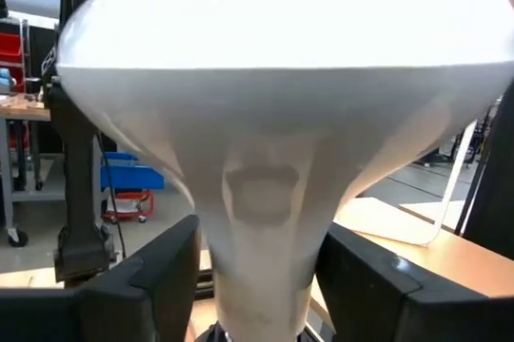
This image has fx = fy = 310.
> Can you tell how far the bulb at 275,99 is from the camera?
51 mm
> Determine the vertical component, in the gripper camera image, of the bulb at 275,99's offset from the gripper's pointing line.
up 49 mm
